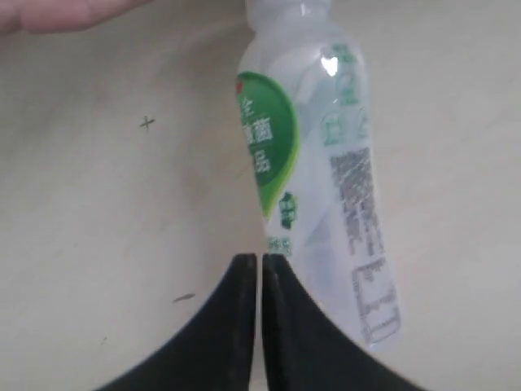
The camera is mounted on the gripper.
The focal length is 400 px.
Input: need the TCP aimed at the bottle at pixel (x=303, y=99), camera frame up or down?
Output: up
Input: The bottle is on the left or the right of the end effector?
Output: right
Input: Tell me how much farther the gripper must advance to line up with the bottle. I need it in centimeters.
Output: around 6.6 cm
